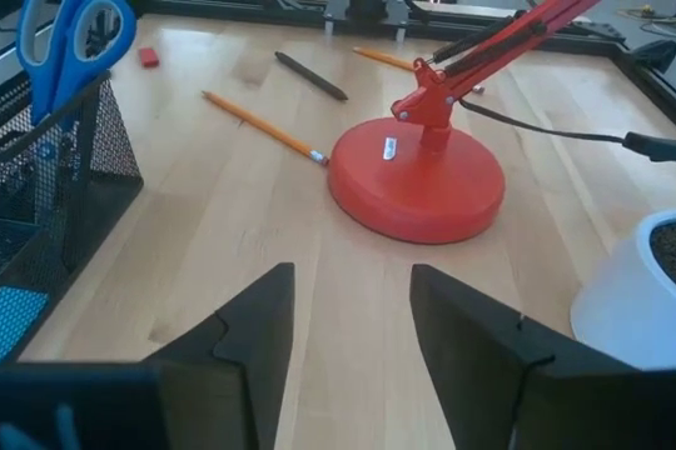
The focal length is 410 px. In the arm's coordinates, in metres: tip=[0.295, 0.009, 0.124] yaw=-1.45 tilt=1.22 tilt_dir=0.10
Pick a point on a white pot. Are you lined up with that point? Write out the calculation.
White pot: at (651, 288)
Going straight down, the gripper lands: below the image
Gap right in the image: about 0.164 m
Gap up in the image: about 0.064 m
Image right, in the arm's axes = (cos(yaw), sin(yaw)) = (cos(-1.45), sin(-1.45)) = (0.121, -0.993)
Image up, in the arm's axes = (-sin(yaw), cos(yaw)) = (0.993, 0.121)
Move = gap right * image right + gap up * image up = 0.164 * (0.121, -0.993) + 0.064 * (0.993, 0.121) = (0.083, -0.155) m
Target = tip + move = (0.295, 0.009) + (0.083, -0.155) = (0.378, -0.146) m
Length of the move = sqrt(0.083^2 + (-0.155)^2) = 0.176 m
Lined up (within 0.02 m)? 0.176 >= 0.02, so no
